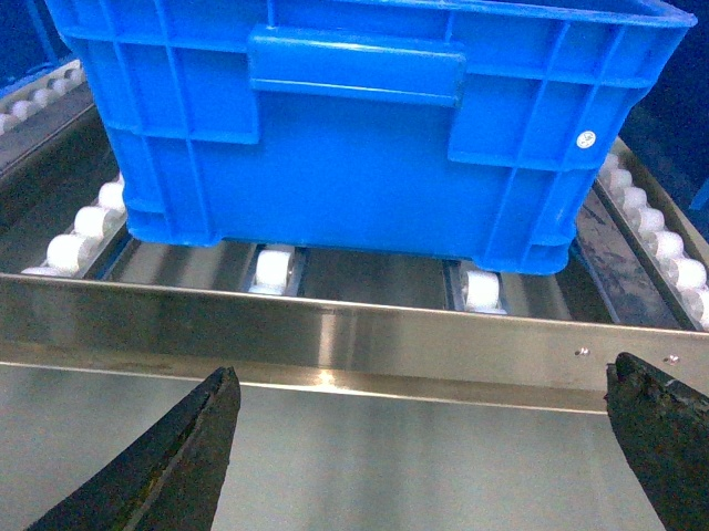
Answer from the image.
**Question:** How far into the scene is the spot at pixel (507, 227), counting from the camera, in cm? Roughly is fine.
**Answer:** I'd say 29 centimetres.

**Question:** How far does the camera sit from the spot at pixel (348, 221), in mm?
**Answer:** The spot at pixel (348, 221) sits about 286 millimetres away.

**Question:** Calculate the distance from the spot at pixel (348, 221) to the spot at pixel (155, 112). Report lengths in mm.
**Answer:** It comes to 128 millimetres.

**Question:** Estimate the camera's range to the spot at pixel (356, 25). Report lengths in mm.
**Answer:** 213 millimetres, roughly.

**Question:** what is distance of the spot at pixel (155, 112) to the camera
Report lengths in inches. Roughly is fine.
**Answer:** Maybe 10 inches.

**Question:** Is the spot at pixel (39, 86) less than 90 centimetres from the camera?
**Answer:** Yes

